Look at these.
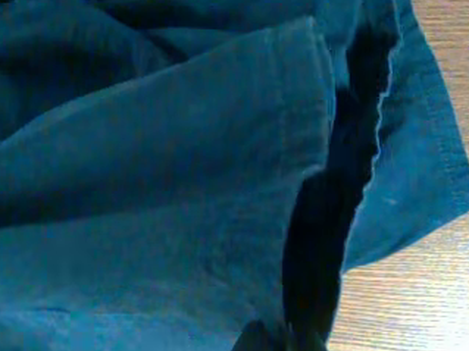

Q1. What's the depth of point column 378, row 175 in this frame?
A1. 10.0in

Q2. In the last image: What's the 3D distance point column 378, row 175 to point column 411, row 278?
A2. 2.5in

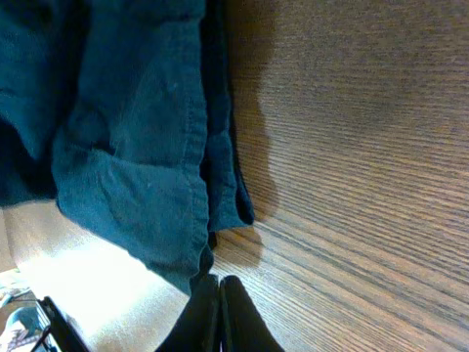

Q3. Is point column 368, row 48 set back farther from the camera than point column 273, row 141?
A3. nope

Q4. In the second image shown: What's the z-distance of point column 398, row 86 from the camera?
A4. 5.0in

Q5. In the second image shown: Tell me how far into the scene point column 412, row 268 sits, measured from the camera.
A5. 5.3in

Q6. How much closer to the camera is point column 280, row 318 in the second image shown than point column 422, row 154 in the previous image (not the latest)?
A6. 2.4in

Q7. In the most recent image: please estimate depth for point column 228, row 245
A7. 8.4in

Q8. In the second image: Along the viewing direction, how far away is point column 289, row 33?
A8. 6.2in

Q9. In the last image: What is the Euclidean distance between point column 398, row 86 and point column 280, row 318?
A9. 5.6in

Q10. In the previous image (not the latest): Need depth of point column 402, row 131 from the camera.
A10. 9.9in

